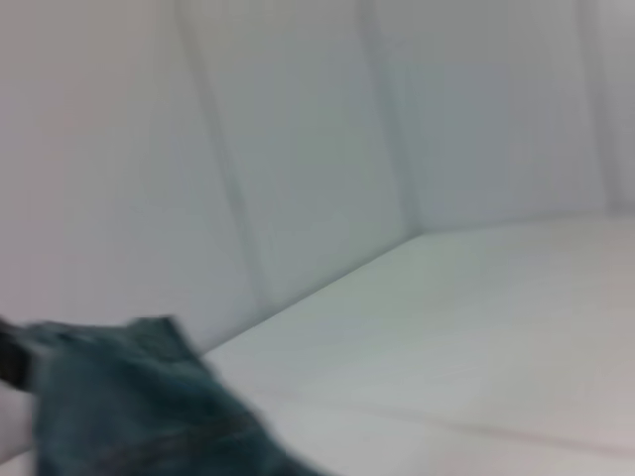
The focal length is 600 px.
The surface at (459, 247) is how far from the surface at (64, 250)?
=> 60.3 cm
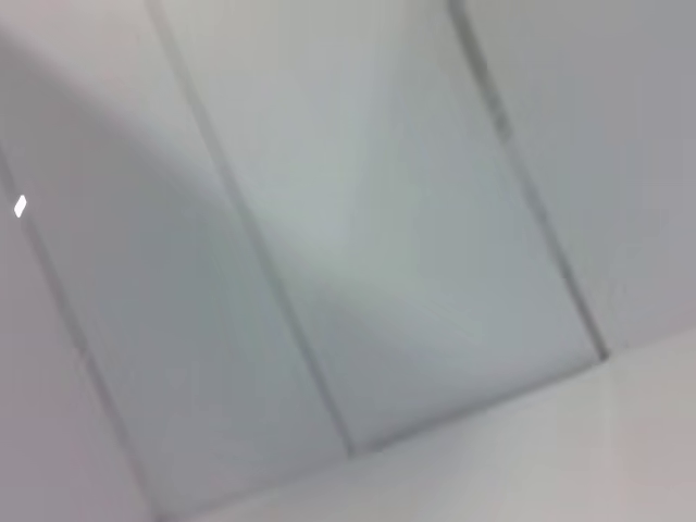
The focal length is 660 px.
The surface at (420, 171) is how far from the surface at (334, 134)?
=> 12.1 cm
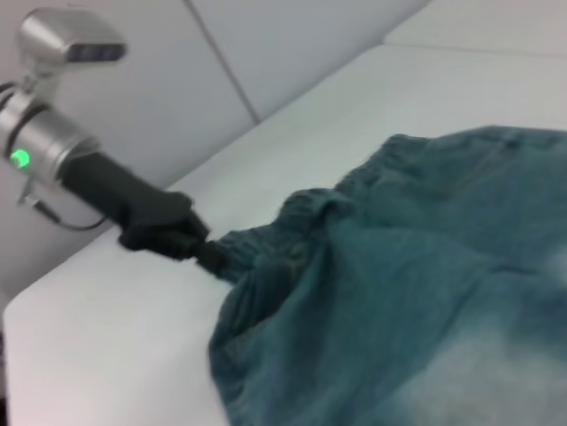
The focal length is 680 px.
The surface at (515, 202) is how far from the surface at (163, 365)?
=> 31.2 cm
